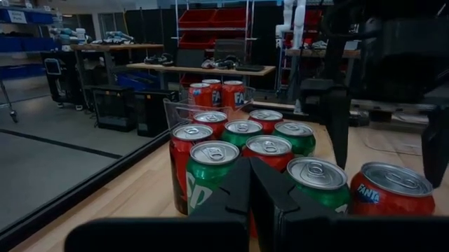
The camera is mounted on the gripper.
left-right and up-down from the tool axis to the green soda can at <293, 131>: Right by 8.2 centimetres / down by 5.6 centimetres.
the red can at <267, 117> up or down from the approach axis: Down.
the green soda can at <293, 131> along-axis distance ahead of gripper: 19.5 centimetres.
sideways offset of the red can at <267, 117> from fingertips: Right by 5.6 centimetres.
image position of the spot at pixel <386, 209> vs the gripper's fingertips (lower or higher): Lower.
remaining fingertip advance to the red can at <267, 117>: 25.6 centimetres.
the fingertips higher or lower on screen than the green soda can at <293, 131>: Lower.
